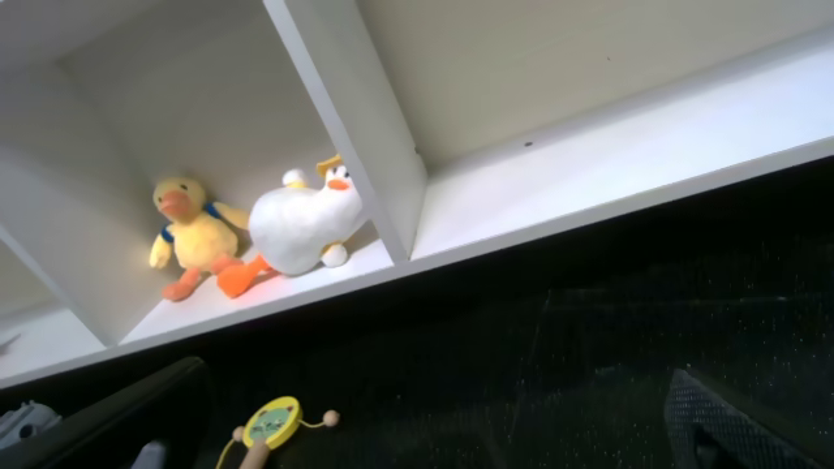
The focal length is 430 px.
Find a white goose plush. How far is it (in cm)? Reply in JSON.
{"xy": [305, 219], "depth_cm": 34.4}
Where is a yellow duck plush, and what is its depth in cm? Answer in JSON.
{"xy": [198, 236], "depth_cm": 44.8}
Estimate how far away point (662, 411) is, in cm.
24.2
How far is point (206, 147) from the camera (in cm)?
46.7
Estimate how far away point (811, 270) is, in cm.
28.2
